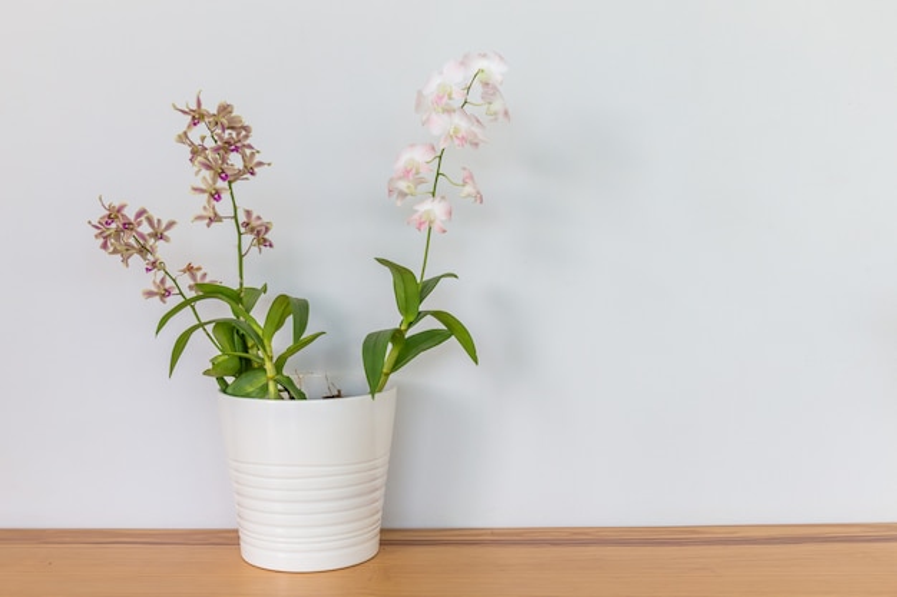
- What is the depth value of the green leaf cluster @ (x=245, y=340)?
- 1.28 meters, roughly.
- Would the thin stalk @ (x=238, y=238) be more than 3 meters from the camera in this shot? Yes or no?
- no
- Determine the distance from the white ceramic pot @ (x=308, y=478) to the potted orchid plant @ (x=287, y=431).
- Looks like 0.04 meters.
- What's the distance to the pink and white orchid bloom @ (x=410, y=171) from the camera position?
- I'd estimate 1.25 meters.
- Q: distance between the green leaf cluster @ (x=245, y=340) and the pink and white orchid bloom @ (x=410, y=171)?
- Looks like 0.21 meters.
